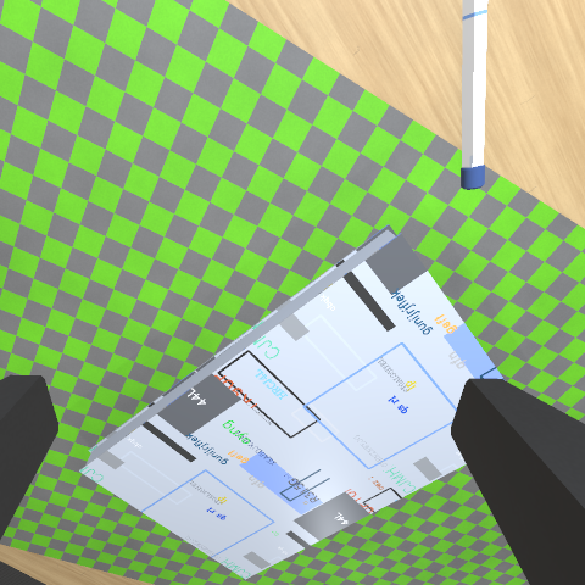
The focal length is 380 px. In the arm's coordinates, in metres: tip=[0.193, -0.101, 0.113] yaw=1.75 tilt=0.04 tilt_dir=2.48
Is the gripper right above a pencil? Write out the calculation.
Pencil: pixel (473, 92)
Going straight down, the gripper lands at: (247, 244)
Error right in the image ≈ 0.091 m
Error up in the image ≈ 0.067 m
Image right, in the arm's axes = (cos(yaw), sin(yaw)) = (cos(1.75), sin(1.75)) = (-0.178, 0.984)
Image up, in the arm's axes = (-sin(yaw), cos(yaw)) = (-0.984, -0.178)
Move = error right × image right + error up × image up = 0.091 × (-0.178, 0.984) + 0.067 × (-0.984, -0.178) = (-0.082, 0.078) m
Goal = tip + move = (0.193, -0.101) + (-0.082, 0.078) = (0.111, -0.023) m
Distance to move = √((-0.082)² + 0.078²) = 0.113 m
Lined up (within 0.02 m)? 0.113 ≥ 0.02, so no
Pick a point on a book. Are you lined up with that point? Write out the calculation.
Book: pixel (305, 414)
Going straight down, the gripper lands at: (247, 244)
Error right in the image ≈ 0.032 m
Error up in the image ≈ -0.095 m
Image right, in the arm's axes = (cos(yaw), sin(yaw)) = (cos(1.75), sin(1.75)) = (-0.178, 0.984)
Image up, in the arm's axes = (-sin(yaw), cos(yaw)) = (-0.984, -0.178)
Move = error right × image right + error up × image up = 0.032 × (-0.178, 0.984) + (-0.095) × (-0.984, -0.178) = (0.088, 0.048) m
Goal = tip + move = (0.193, -0.101) + (0.088, 0.048) = (0.281, -0.053) m
Distance to move = √(0.088² + 0.048²) = 0.100 m
Lined up (within 0.02 m)? 0.100 ≥ 0.02, so no
